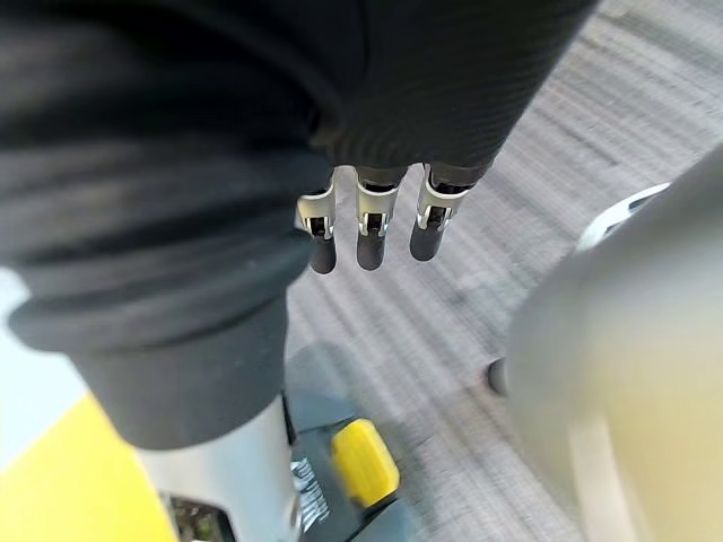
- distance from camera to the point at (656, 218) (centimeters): 10.3
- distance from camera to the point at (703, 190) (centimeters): 9.1
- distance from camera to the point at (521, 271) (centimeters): 54.3
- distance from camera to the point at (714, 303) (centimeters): 8.6
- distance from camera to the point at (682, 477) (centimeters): 9.0
